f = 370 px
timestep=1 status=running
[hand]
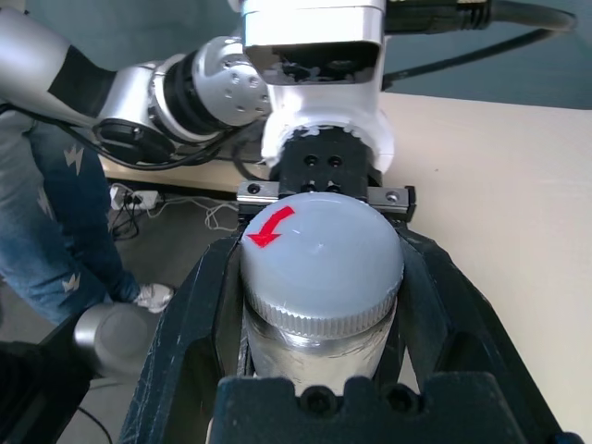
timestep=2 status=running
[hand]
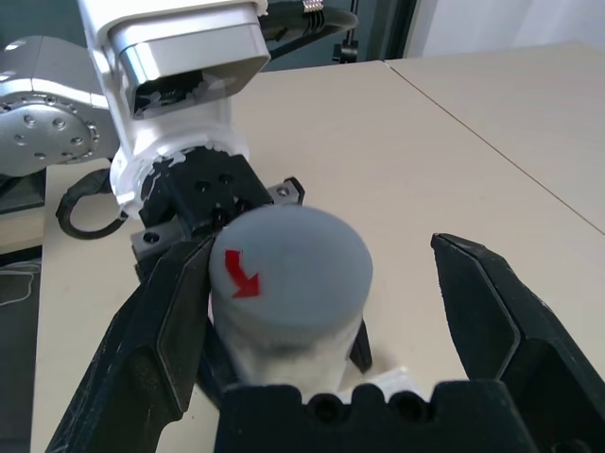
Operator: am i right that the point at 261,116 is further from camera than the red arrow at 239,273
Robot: yes
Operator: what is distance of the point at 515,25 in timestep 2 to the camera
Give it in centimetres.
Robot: It's roughly 153.1 cm from the lens.
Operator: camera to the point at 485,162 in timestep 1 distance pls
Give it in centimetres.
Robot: Approximately 50.6 cm.
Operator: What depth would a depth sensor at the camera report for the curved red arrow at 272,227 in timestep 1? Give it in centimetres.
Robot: Estimated at 12.1 cm.
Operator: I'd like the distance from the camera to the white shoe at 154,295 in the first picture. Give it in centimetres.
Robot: It's 119.5 cm away.
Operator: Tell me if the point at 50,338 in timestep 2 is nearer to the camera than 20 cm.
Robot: no
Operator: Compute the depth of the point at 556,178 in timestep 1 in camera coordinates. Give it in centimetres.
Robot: 47.8 cm from the camera.
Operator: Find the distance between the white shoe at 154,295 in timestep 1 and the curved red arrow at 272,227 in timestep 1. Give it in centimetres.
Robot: My estimate is 118.5 cm.
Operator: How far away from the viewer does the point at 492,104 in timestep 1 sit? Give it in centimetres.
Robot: I'd estimate 63.0 cm.
